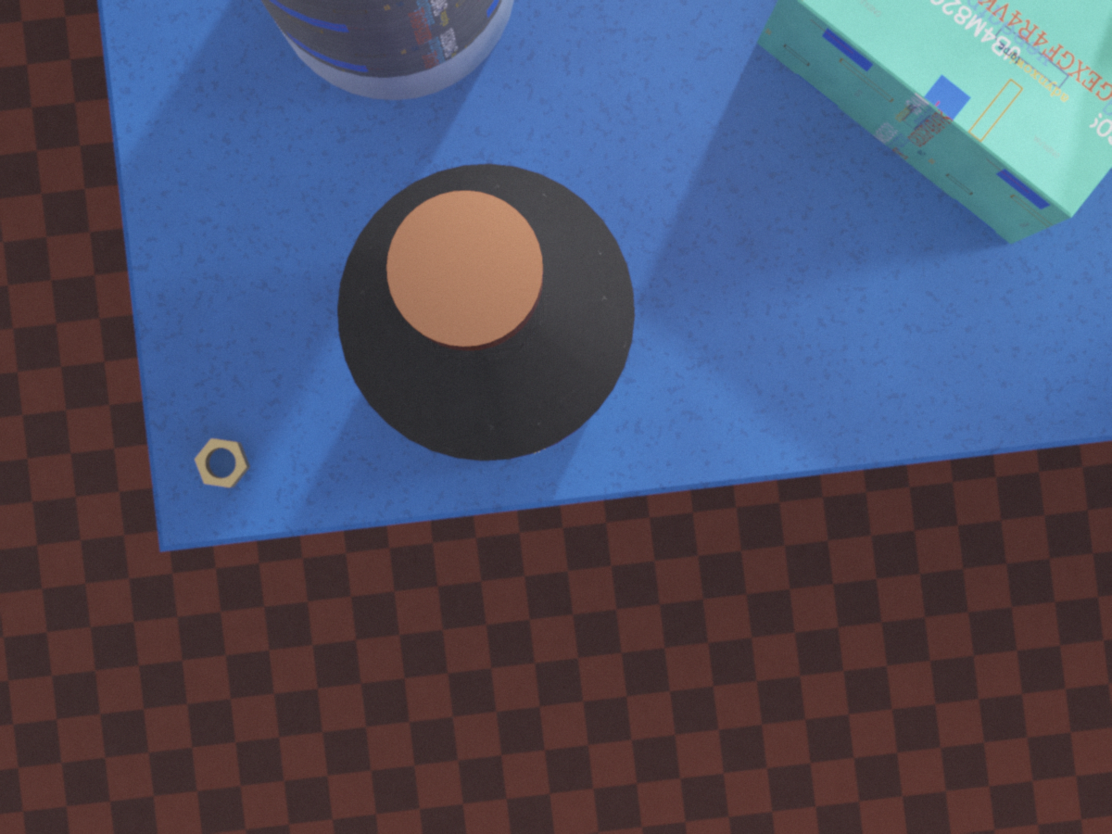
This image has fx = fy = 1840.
The distance between the lens and the nut at pixel (206, 467) is 64.6 centimeters.
From the viewpoint, the spot at pixel (376, 421) is farther than the bottle at pixel (483, 311) by approximately 30.1 centimeters.
Seen from the camera, of the spot at pixel (462, 469) and the spot at pixel (954, 598) the further one is the spot at pixel (954, 598).
Between the spot at pixel (895, 146) and the spot at pixel (42, 756), the one that lies farther from the camera is the spot at pixel (42, 756).
The distance between the lens and the spot at pixel (389, 81) is 62.2 centimeters.
distance from the bottle at pixel (483, 311) to the spot at pixel (462, 469) is roughly 30.4 centimeters
The vector from the spot at pixel (1029, 180) to the nut at pixel (206, 467) has a length of 29.5 centimeters.
